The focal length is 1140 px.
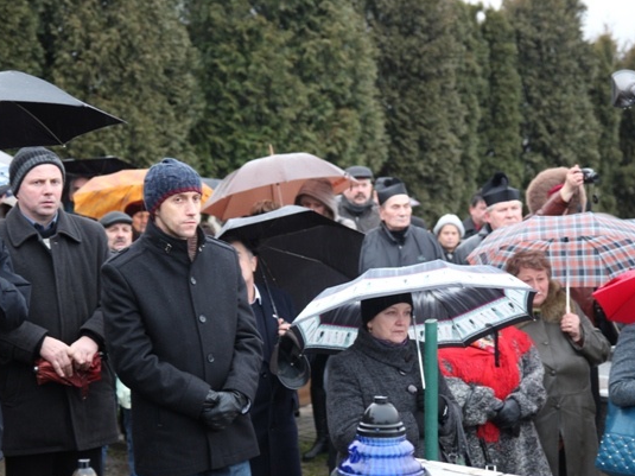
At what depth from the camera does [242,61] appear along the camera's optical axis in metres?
18.7

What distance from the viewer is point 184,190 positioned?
4.60 m

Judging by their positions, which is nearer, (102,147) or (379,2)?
(102,147)

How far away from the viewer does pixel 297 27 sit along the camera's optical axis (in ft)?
64.3

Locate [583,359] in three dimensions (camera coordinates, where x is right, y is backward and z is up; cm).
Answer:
(142, -611, -65)

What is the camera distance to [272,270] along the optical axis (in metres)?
6.35

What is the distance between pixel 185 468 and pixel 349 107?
1626cm

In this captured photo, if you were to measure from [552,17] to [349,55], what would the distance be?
35.1 ft

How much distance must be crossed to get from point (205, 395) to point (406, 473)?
60.1 inches

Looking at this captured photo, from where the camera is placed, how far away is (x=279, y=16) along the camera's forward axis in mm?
19532

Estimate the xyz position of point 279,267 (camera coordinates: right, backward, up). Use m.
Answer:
(-0.21, -6.35, -0.16)

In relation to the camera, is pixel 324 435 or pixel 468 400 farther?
pixel 324 435

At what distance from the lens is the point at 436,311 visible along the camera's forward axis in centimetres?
519

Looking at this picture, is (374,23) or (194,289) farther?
(374,23)

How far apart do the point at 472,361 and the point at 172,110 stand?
39.5 feet

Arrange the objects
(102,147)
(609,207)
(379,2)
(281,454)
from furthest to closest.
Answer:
(609,207) > (379,2) > (102,147) > (281,454)

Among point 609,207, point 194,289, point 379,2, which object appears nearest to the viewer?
point 194,289

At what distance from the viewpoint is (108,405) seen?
5.23 m

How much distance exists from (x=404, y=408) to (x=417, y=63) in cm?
1959

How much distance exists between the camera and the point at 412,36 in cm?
2404

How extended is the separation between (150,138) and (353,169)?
6277mm

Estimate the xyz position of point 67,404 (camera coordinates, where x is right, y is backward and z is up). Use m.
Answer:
(-1.11, -5.04, -0.73)

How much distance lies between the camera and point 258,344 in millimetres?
4824
